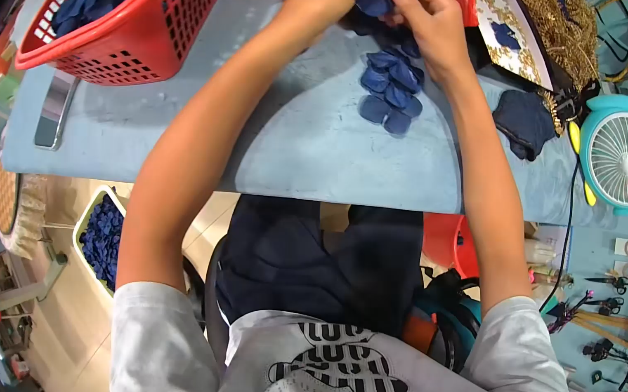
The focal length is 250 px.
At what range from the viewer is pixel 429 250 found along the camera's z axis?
1.024 metres

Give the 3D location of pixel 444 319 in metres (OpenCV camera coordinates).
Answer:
(0.204, 0.200, 0.331)

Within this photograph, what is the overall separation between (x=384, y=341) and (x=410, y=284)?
207mm

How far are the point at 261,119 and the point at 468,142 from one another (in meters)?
0.203

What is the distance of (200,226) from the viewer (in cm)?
92.5

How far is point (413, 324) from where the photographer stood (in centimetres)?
38.7

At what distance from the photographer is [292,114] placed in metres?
0.226

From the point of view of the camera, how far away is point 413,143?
9.58 inches

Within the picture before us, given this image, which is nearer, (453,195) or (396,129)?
(396,129)

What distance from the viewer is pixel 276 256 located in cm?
36.8

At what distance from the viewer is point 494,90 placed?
263 millimetres

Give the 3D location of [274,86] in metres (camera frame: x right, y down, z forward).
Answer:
(-0.039, -0.103, 0.220)

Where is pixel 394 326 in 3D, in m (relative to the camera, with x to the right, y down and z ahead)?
(0.135, 0.228, 0.381)

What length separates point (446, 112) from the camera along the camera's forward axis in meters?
0.252

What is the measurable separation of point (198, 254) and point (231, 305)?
23.81 inches

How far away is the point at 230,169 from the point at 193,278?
0.339m

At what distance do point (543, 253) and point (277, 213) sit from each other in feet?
4.576

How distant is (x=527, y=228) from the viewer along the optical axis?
1069mm

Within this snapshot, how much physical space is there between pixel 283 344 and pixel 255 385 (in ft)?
0.244
